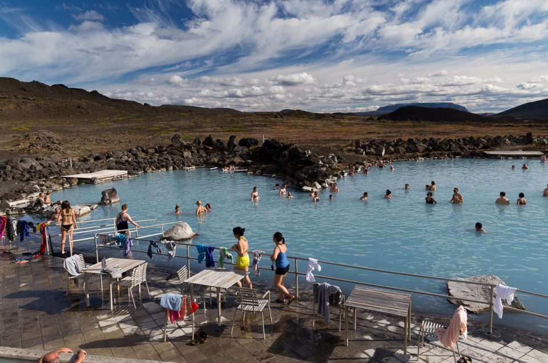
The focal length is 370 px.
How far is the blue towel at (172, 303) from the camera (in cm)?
596.5
